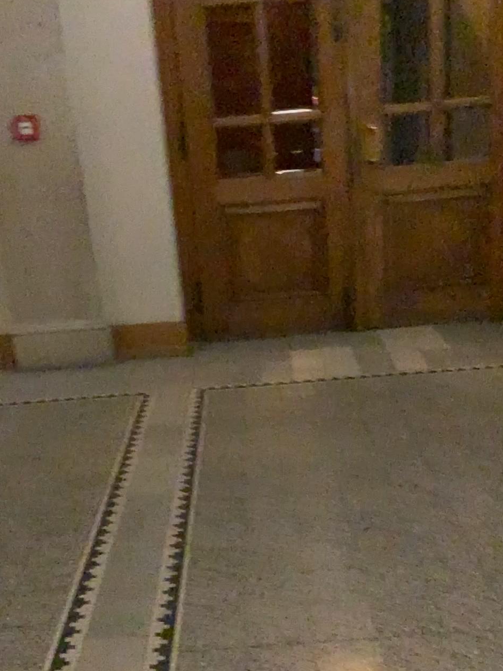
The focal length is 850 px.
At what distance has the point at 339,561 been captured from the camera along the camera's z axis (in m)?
2.94

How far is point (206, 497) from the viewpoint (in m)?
3.50

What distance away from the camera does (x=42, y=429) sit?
442cm

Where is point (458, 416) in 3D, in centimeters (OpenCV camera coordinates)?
(102, 40, 416)

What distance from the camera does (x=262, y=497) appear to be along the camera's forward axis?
3469mm

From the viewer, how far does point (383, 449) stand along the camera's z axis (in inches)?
152

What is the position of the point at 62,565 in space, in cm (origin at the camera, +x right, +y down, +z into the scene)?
(-68, 83, 305)

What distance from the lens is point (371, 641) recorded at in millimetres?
2482

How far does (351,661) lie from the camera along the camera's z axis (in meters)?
2.40

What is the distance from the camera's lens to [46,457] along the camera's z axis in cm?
405

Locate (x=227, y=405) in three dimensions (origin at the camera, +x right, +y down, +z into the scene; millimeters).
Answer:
(-132, 378, 4585)

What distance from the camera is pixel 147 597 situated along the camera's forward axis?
2804mm
